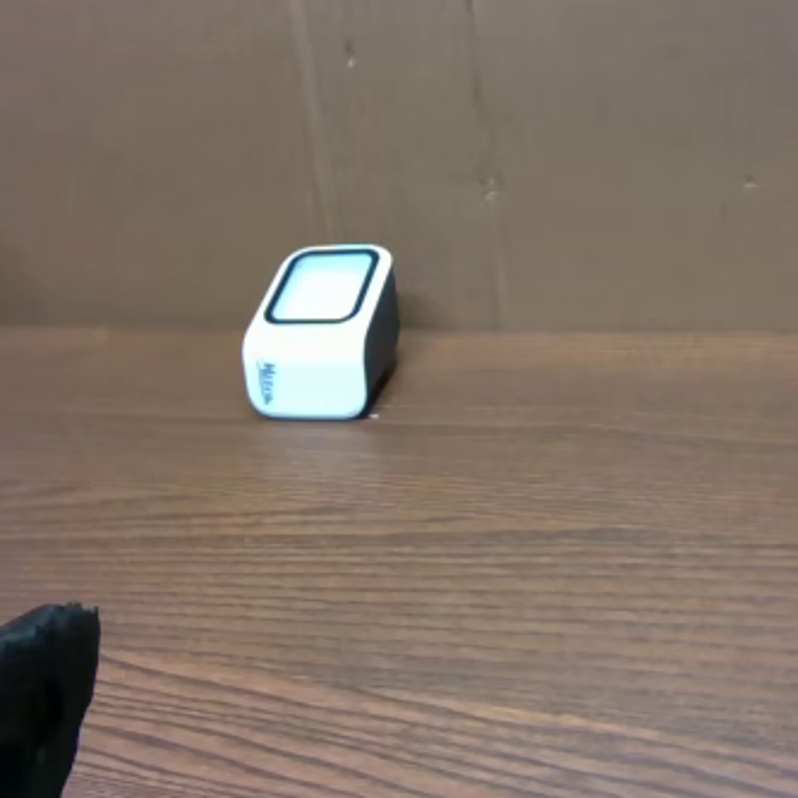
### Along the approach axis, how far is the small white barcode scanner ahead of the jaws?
around 41.1 cm

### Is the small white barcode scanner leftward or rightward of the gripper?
left

